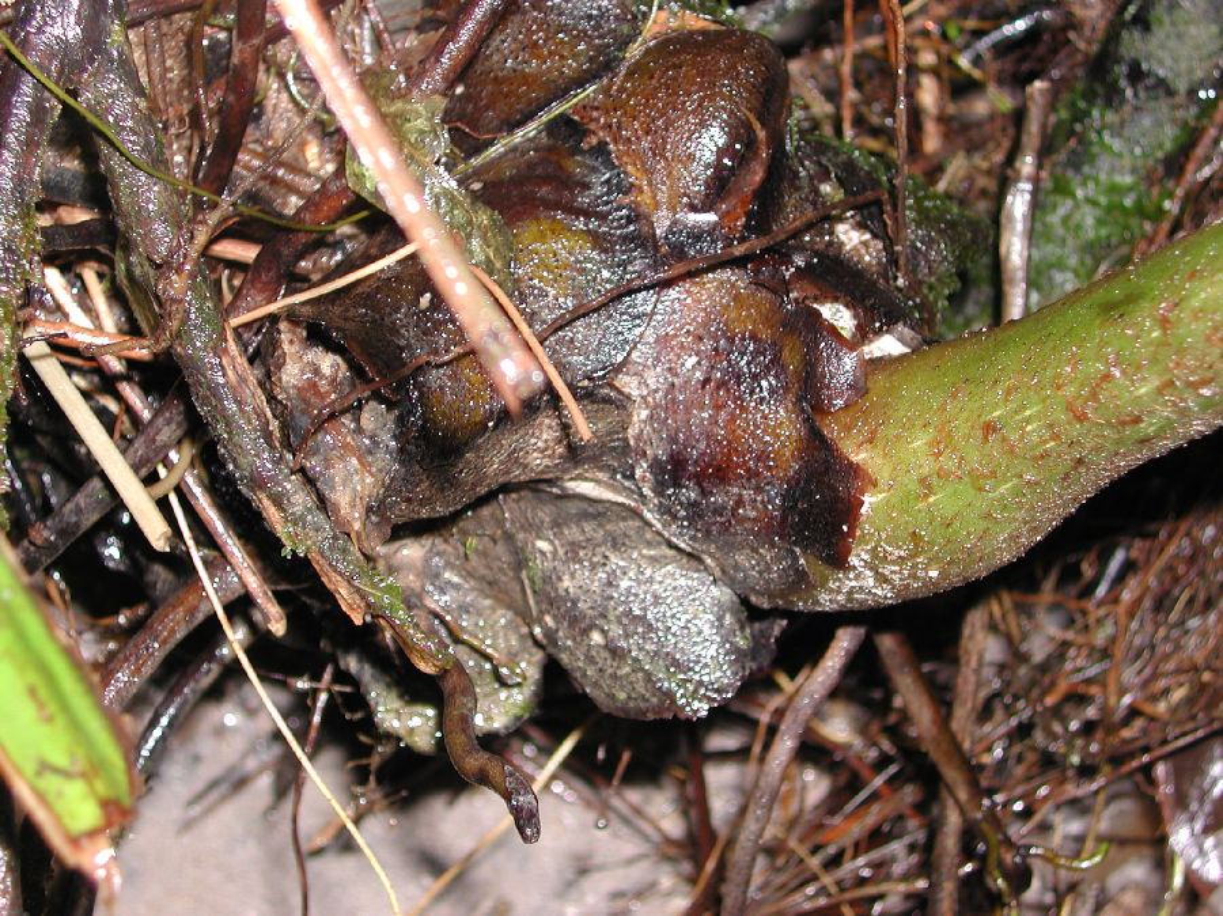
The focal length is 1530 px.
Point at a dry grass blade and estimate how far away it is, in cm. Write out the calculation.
Position in the image: (101, 445)
Endpoints: (33, 344), (169, 548)
Size in the image = sqrt((169 - 33)**2 + (548 - 344)**2) = 245 px
True size ~ 3.2 cm
Distance = focal length * true size / size in the image = 1530 * 3.2 / 245 = 20.0 cm
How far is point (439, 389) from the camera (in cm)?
18.6
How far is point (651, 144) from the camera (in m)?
0.195
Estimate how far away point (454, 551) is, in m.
0.221
